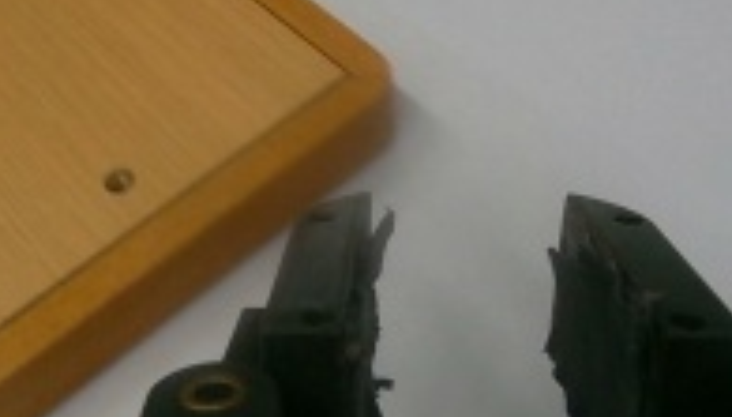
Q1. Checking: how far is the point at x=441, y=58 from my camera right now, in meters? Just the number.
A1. 0.198

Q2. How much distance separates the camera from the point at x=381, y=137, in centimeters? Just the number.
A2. 18.0

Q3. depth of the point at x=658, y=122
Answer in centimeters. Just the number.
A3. 18.3

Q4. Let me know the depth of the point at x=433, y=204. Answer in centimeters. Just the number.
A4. 17.5

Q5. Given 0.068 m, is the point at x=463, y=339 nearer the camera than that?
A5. No.

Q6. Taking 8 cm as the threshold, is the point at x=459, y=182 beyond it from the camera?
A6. Yes.

